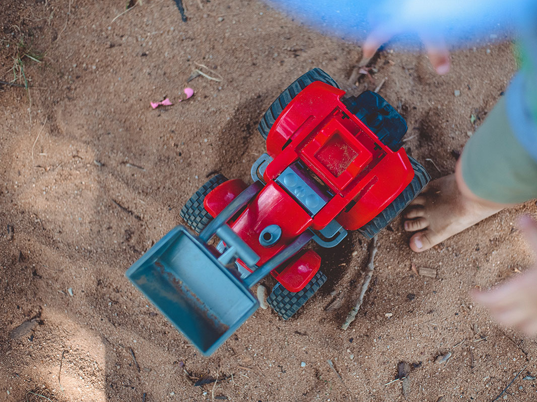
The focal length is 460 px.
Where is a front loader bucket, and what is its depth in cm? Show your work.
Location: (193, 290)
Endpoints: (150, 248), (235, 329)
Size in pixels = √((235 - 150)² + (329 - 248)²) = 117 px
True size ≈ 12.7 cm
Depth = focal length · true size / size in pixels = 460 · 12.7 / 117 = 49.9 cm
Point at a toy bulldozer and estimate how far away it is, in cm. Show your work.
Location: (283, 211)
Endpoints: (164, 314), (394, 109)
Size in pixels = √((394 - 164)² + (314 - 109)²) = 308 px
True size ≈ 38.1 cm
Depth = focal length · true size / size in pixels = 460 · 38.1 / 308 = 56.9 cm
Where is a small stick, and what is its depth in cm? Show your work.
Location: (364, 286)
Endpoints: (345, 329), (375, 238)
Size in pixels = √((375 - 345)² + (329 - 238)²) = 96 px
True size ≈ 14.7 cm
Depth = focal length · true size / size in pixels = 460 · 14.7 / 96 = 70.4 cm
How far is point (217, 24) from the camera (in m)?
0.710
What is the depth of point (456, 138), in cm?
71.1
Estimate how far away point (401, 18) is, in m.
0.707
